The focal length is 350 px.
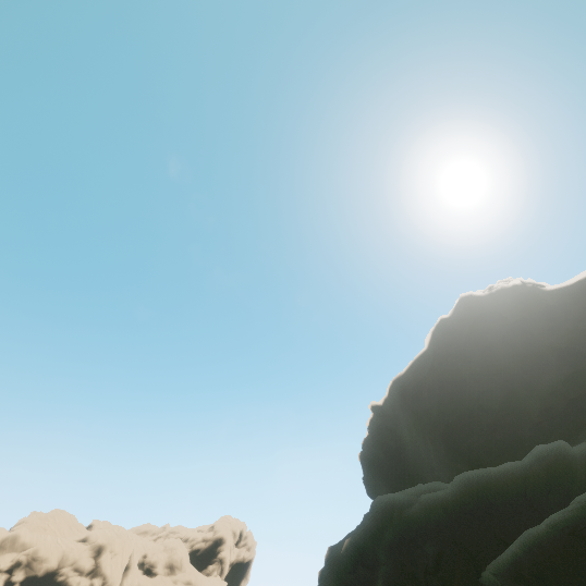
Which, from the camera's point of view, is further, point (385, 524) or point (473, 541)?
point (385, 524)

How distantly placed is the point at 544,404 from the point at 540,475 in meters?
15.4

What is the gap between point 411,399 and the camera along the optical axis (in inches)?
1637

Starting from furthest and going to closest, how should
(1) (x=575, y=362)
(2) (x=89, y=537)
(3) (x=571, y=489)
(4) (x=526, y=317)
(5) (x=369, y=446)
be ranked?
(2) (x=89, y=537) → (5) (x=369, y=446) → (4) (x=526, y=317) → (1) (x=575, y=362) → (3) (x=571, y=489)

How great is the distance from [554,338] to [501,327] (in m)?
5.15

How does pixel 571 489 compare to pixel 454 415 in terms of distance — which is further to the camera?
pixel 454 415

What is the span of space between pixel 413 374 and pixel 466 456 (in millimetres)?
12079

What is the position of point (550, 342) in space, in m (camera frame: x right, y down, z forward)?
(27.37, 5.48, 35.96)

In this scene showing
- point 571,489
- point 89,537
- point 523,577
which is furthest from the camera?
point 89,537

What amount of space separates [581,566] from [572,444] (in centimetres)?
1904

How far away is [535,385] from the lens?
3451 centimetres

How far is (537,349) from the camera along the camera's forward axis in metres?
35.6

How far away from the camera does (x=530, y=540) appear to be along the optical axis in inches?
557

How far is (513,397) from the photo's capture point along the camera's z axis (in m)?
34.4

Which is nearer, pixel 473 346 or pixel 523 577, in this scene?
pixel 523 577

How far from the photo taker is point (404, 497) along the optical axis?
78.4 ft

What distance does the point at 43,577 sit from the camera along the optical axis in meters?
64.6

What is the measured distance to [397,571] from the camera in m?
19.5

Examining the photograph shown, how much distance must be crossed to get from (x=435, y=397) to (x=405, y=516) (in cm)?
1937

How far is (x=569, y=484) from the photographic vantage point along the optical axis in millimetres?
21014

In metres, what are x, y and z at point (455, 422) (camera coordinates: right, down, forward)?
(17.24, 13.84, 35.49)

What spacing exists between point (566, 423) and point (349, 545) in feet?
76.0

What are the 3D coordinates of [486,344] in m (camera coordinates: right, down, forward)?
(21.25, 5.91, 37.35)
